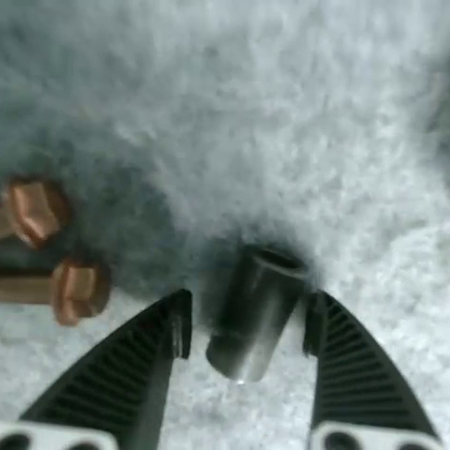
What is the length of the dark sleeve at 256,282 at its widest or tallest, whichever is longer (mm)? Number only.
36
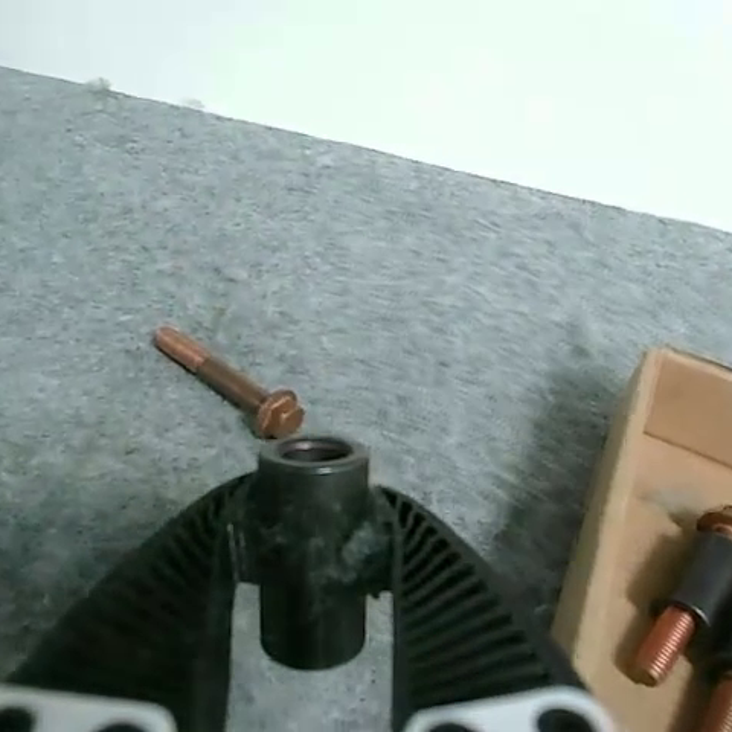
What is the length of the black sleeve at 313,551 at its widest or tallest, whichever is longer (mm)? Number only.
38
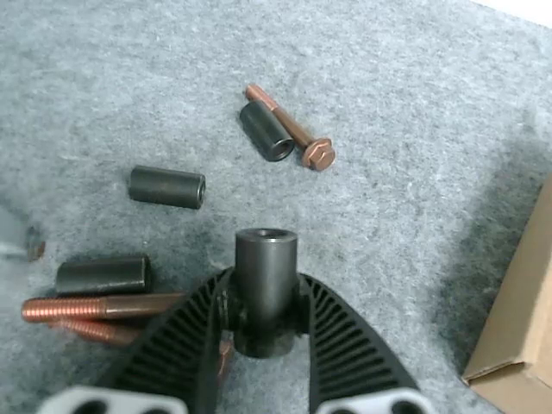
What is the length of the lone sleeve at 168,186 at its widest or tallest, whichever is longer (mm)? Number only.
35
